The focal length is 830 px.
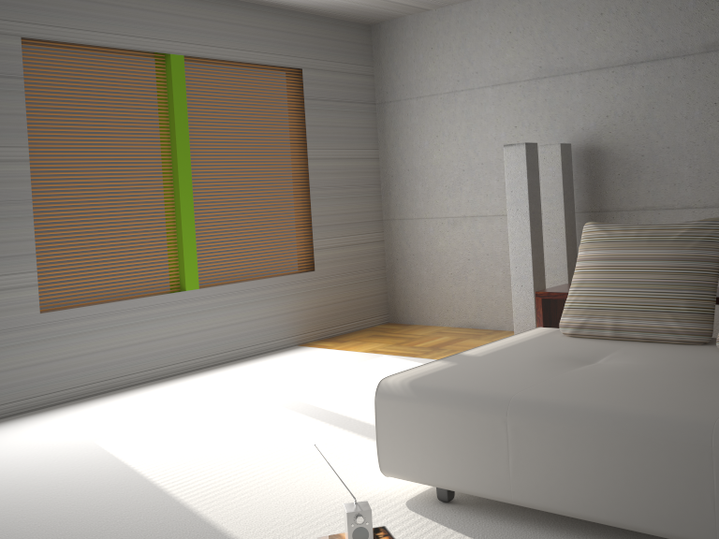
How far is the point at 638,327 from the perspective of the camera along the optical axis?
4.20 metres

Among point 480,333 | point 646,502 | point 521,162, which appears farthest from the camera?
point 480,333

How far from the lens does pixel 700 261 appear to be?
4178 mm

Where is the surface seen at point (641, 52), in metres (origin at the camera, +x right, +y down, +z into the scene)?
(2.33, -1.79, 6.74)

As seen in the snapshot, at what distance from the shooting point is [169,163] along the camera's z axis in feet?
22.1

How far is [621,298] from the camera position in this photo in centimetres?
429

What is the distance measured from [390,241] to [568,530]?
5.55 meters

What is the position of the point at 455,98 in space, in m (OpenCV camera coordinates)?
(0.93, -1.66, 7.96)

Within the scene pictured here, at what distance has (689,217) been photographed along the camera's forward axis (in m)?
6.66

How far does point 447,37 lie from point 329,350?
3219 mm

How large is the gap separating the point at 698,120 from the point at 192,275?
426 cm

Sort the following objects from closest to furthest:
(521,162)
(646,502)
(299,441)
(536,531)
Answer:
(646,502), (536,531), (299,441), (521,162)

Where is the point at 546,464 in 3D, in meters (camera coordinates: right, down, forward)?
(0.71, 0.74, 3.20)

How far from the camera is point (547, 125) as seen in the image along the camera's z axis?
736 cm

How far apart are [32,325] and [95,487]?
202 centimetres

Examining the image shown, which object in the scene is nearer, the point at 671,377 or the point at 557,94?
the point at 671,377

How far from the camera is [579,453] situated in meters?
3.10

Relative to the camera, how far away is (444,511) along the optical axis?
3549 mm

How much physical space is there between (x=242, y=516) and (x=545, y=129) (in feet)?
16.1

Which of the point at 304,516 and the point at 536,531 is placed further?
the point at 304,516

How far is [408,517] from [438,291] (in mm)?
4925

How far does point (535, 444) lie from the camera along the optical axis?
10.5 ft

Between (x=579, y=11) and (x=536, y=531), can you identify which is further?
(x=579, y=11)
